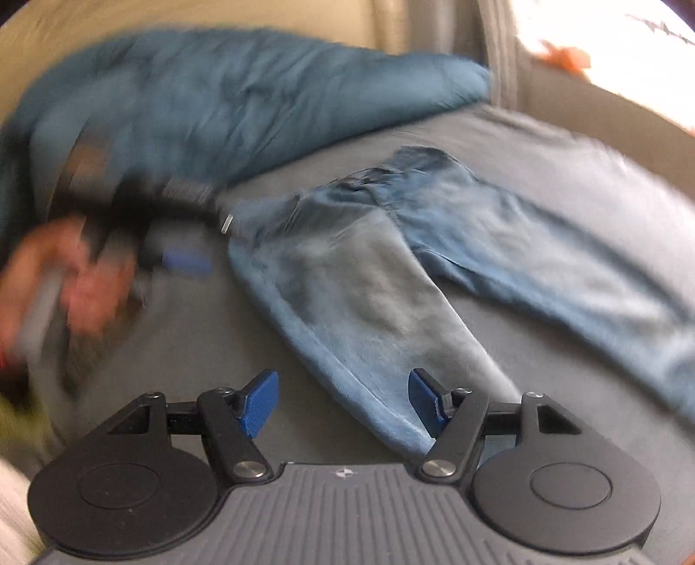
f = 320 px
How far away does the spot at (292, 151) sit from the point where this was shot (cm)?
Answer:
about 52.5 centimetres
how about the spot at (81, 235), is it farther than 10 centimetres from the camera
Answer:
yes
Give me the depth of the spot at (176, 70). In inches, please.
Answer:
about 17.3 inches
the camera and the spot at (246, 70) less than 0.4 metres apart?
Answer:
no
